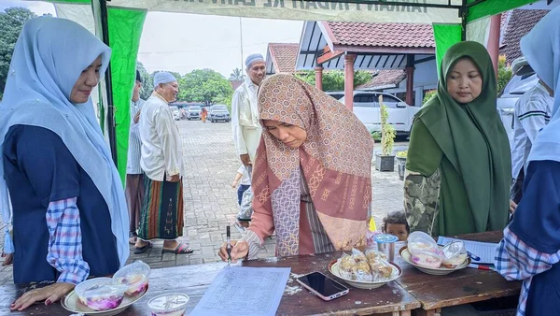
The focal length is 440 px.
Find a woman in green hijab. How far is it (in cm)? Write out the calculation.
Location: (460, 150)
Edges: (453, 233), (469, 42)
Size in pixels = sqrt((469 - 453)**2 + (233 - 42)**2) = 192 px
Actual size ~ 76.5 cm
Distance = focal length * actual size / size in pixels = 440 * 76.5 / 192 = 175.3 cm
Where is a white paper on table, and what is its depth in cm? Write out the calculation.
Location: (475, 249)
Edges: (438, 237), (495, 255)
Size in pixels = sqrt((495 - 438)**2 + (255 - 237)**2) = 60 px
Actual size ~ 21.1 cm
Distance = focal length * actual size / size in pixels = 440 * 21.1 / 60 = 154.7 cm
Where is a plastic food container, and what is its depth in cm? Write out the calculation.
Location: (100, 294)
Edges: (75, 290), (123, 295)
Size in pixels = sqrt((123 - 75)**2 + (295 - 290)**2) = 48 px
Actual size ~ 13.5 cm
Distance = focal length * actual size / size in pixels = 440 * 13.5 / 48 = 123.8 cm
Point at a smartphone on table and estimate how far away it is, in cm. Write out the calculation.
Location: (323, 286)
Edges: (298, 278), (346, 294)
Size in pixels = sqrt((346 - 298)**2 + (294 - 278)**2) = 51 px
Actual size ~ 15.2 cm
Distance = focal length * actual size / size in pixels = 440 * 15.2 / 51 = 131.1 cm
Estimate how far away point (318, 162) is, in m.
1.574
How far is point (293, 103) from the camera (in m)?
1.510
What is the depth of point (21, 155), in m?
1.292
